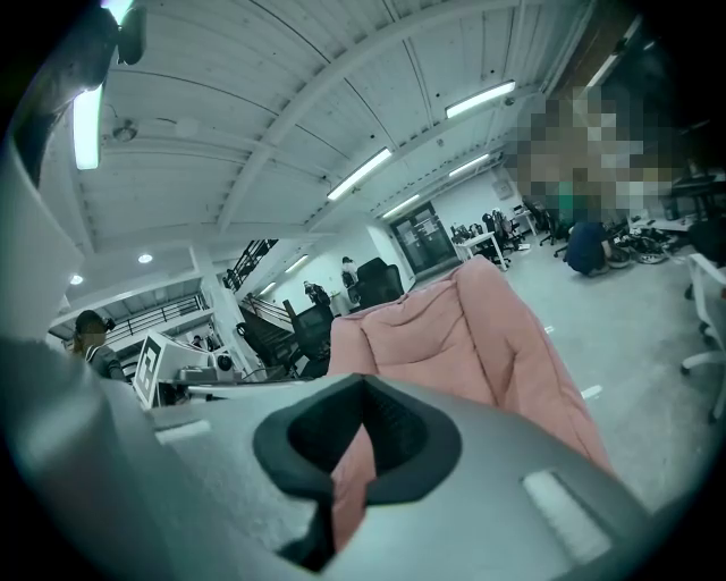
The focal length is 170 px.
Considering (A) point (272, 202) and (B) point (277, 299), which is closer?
(A) point (272, 202)

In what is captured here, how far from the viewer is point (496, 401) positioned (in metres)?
0.359

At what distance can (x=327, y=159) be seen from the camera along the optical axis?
7.464ft

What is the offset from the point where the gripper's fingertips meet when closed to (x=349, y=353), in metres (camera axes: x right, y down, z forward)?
(-0.047, 0.178, 0.501)

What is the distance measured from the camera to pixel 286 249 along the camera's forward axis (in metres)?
4.206

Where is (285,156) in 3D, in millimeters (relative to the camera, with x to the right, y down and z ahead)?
(-1060, -1803, 1817)

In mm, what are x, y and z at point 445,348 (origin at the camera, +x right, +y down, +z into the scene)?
(266, 192, 521)

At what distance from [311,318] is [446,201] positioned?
4727mm

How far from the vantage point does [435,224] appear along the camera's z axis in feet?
14.251

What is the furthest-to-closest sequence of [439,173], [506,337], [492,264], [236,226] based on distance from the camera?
[439,173]
[236,226]
[492,264]
[506,337]

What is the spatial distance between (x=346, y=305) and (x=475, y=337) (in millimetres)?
4420

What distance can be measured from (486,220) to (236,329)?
16.016ft

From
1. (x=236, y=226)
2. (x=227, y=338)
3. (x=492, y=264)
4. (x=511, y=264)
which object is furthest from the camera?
(x=511, y=264)

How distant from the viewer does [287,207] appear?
3004 millimetres

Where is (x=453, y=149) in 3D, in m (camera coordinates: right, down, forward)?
(2.101, -3.370, 3.108)

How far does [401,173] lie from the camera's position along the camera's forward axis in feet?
11.426

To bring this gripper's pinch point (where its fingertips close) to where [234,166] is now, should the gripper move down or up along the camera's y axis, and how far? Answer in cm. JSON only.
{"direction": "up", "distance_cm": 161.0}

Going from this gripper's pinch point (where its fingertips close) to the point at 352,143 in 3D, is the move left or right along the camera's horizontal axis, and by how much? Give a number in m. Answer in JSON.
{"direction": "left", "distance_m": 0.184}

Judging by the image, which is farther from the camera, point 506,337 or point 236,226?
point 236,226

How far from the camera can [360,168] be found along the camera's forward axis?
2268 millimetres

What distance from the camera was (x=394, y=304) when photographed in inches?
25.57

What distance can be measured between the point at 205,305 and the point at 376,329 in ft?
8.639

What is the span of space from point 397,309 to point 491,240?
326.9 cm

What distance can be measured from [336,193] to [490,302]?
9.498ft

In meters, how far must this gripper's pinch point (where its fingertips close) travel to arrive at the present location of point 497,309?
0.459

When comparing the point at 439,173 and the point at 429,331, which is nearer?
the point at 429,331

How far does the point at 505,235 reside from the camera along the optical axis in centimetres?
346.6
